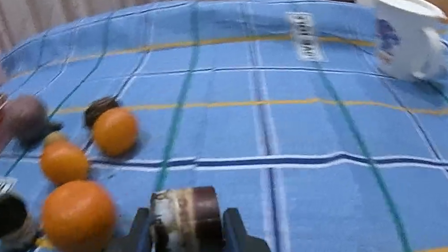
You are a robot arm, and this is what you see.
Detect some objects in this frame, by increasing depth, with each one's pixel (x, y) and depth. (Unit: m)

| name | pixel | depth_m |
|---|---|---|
| orange fruit | [62, 162] | 0.185 |
| orange fruit | [115, 132] | 0.206 |
| dark brown round object | [96, 108] | 0.231 |
| dark brown round object | [26, 118] | 0.235 |

